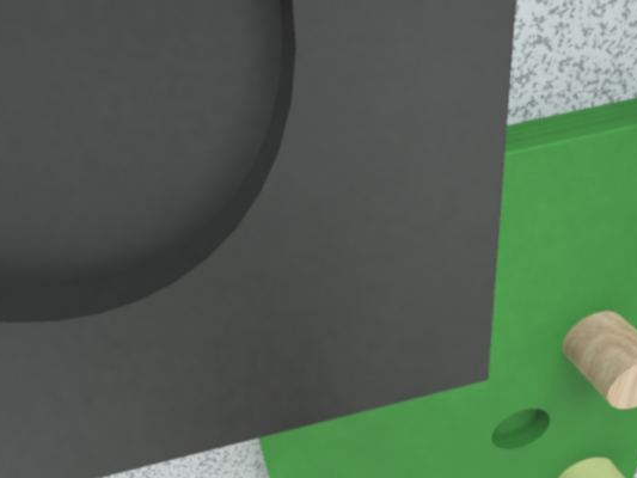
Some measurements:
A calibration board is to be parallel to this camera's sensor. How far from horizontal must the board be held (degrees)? 32
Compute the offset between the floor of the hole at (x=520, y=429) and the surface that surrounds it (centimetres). 0.7
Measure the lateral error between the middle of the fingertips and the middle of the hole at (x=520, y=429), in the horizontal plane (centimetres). 8.1
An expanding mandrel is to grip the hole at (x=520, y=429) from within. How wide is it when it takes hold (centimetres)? 2.0
